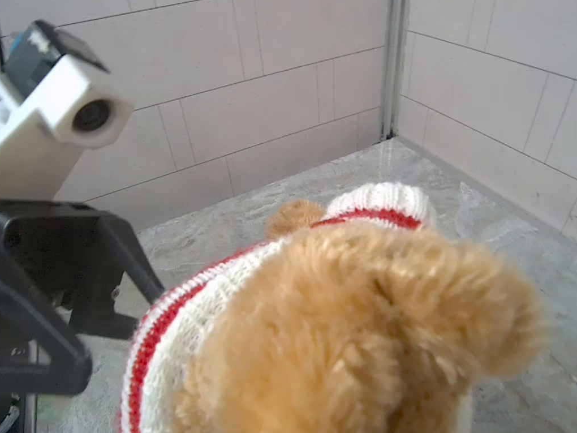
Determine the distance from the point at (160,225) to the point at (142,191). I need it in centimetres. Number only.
8.6

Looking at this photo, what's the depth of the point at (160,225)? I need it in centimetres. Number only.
66.2

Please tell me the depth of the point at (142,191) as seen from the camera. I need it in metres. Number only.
0.704

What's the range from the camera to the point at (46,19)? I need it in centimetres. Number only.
53.0

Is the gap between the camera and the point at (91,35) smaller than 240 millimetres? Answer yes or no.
No

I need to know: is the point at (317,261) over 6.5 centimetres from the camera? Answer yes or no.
Yes

